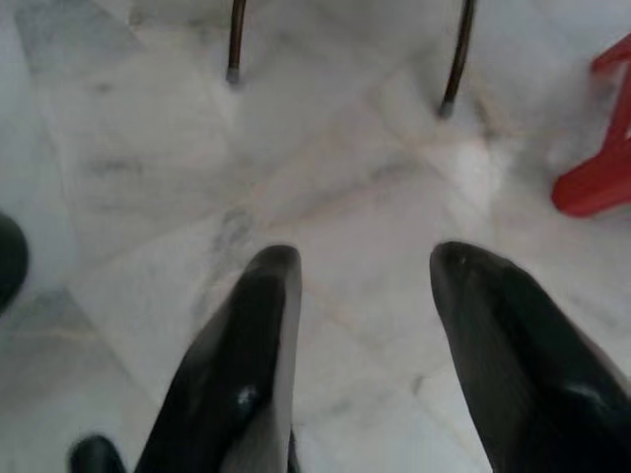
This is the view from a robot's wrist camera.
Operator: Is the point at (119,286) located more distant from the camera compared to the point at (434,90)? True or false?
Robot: false
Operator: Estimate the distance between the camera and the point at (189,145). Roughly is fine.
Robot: about 79 cm
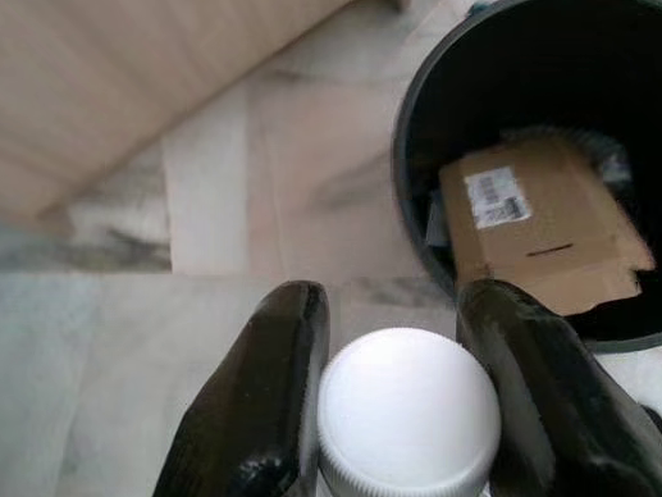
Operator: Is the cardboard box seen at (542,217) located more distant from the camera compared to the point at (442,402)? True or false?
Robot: true
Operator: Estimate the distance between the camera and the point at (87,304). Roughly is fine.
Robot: about 76 cm
